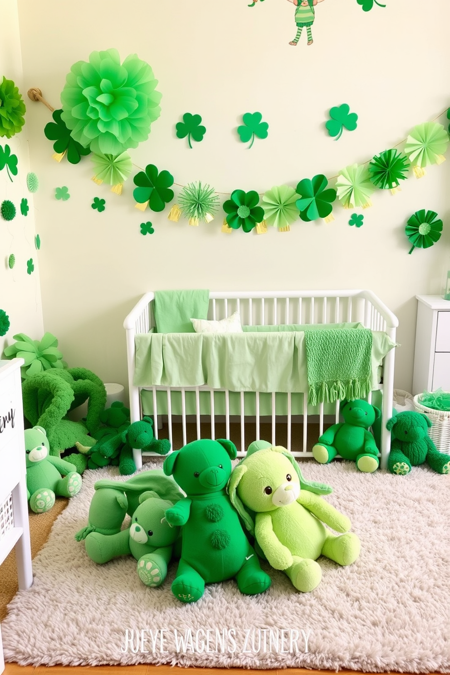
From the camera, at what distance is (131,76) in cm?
261

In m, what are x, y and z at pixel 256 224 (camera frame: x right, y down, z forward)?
(0.16, -0.56, 2.94)

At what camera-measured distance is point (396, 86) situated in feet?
9.22

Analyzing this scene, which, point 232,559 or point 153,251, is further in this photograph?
point 153,251

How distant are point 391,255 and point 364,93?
788 mm

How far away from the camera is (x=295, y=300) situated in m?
3.03

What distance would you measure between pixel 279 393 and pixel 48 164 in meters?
1.61

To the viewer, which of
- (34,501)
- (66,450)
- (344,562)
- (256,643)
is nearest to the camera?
(256,643)

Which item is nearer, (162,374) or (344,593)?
(344,593)

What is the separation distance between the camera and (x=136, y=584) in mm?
1792

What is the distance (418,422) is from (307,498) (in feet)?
2.73

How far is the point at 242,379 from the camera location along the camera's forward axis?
8.20ft

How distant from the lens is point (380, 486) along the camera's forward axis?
237 centimetres

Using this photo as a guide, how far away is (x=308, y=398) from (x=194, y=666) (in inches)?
48.6

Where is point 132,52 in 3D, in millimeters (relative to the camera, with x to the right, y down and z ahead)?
(-441, -1356, 2805)

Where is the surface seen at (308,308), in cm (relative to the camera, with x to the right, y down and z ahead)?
(43, -15, 304)

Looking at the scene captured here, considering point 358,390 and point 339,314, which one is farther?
point 339,314

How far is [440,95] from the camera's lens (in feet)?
9.23

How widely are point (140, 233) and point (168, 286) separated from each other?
302 mm

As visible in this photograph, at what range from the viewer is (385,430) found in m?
2.52

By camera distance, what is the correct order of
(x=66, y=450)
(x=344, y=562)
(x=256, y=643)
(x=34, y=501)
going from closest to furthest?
(x=256, y=643), (x=344, y=562), (x=34, y=501), (x=66, y=450)

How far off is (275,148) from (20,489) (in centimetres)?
199

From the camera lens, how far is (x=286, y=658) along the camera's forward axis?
150 cm
